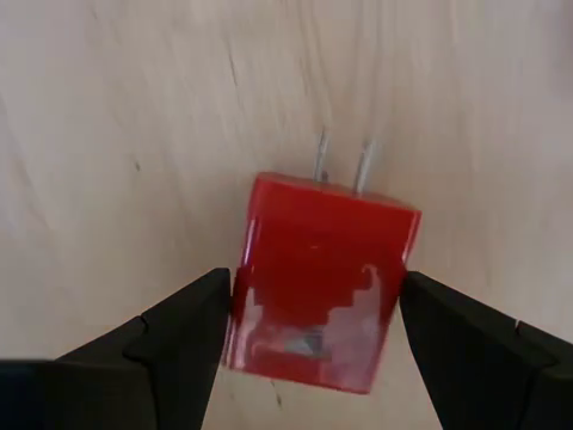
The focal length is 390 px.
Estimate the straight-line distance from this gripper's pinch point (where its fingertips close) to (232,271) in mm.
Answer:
33

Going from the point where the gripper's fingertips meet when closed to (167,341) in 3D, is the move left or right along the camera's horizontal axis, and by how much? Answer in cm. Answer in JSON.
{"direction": "left", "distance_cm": 2.8}

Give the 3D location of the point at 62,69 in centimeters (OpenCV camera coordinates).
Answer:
(-6.9, -4.5, 11.7)

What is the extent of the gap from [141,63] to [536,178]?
13.0cm

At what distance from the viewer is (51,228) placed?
0.126m

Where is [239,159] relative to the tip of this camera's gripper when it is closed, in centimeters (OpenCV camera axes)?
(-2.3, -3.8, 1.3)

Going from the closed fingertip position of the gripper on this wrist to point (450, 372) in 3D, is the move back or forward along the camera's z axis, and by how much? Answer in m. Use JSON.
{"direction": "back", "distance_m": 0.030}

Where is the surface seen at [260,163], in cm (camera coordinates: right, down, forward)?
(-0.8, -1.7, 12.3)

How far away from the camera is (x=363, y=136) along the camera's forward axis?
0.122 m

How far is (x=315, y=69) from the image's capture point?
0.118 metres

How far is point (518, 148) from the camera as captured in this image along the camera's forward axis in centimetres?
12.3

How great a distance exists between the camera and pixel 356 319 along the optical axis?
0.339ft

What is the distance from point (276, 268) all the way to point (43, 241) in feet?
0.275

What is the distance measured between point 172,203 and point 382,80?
0.077m

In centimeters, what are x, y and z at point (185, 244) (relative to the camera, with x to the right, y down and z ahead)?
(-3.4, 1.0, 12.8)

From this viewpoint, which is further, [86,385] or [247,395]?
[247,395]

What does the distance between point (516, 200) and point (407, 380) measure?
0.072 meters

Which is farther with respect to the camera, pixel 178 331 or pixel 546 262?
pixel 546 262

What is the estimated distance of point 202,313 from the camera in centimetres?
8.0

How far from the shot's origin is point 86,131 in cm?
12.1

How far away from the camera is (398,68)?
118 millimetres

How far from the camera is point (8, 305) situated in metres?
0.131

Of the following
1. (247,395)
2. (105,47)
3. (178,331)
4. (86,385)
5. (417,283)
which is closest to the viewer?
(86,385)

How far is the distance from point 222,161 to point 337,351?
0.067 metres

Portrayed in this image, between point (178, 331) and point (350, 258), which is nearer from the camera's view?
point (178, 331)

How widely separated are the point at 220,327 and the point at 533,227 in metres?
0.106

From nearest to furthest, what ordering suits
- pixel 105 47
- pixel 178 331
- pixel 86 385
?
pixel 86 385, pixel 178 331, pixel 105 47
